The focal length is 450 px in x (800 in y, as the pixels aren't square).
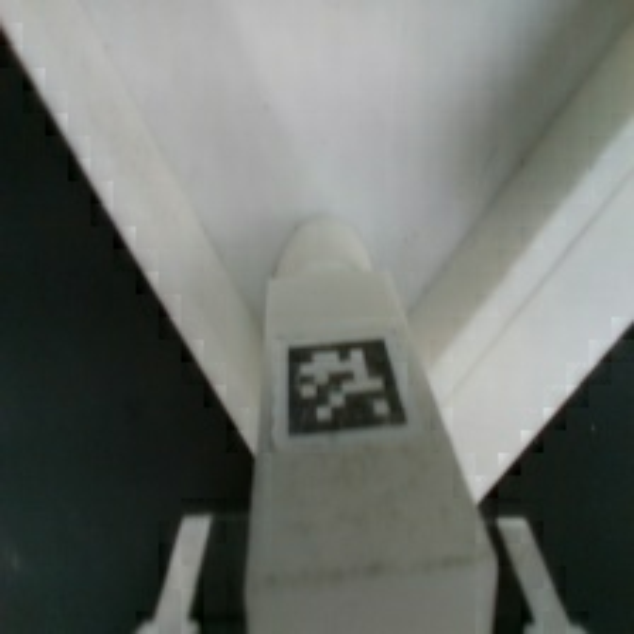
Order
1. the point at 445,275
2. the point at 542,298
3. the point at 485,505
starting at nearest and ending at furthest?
the point at 542,298 → the point at 445,275 → the point at 485,505

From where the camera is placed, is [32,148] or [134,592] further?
[134,592]

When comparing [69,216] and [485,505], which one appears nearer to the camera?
[69,216]

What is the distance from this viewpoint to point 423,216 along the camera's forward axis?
0.454 feet

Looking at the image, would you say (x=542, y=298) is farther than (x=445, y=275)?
No

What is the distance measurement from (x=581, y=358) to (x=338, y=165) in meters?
0.07

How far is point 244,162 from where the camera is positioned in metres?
0.14

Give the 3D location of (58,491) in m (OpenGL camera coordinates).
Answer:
(-0.095, -0.036, -0.162)

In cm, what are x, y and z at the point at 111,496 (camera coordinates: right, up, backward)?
(-7.6, -3.8, -16.2)

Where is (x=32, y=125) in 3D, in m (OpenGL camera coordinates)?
(-0.087, 0.032, -0.135)

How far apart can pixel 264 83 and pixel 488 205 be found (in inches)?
2.79

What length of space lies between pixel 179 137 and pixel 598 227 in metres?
0.12

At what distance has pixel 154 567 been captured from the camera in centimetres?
16.8

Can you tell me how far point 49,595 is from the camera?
17.1 cm

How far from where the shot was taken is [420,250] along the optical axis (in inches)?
5.54

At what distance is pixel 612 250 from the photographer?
0.372 feet

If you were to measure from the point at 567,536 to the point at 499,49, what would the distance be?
104 millimetres

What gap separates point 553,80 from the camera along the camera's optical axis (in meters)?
0.13

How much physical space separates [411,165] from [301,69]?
0.120 feet

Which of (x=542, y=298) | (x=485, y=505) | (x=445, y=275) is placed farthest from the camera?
(x=485, y=505)

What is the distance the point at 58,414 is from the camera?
15.5cm

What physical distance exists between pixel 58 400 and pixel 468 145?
143 millimetres

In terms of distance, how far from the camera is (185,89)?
5.14 inches
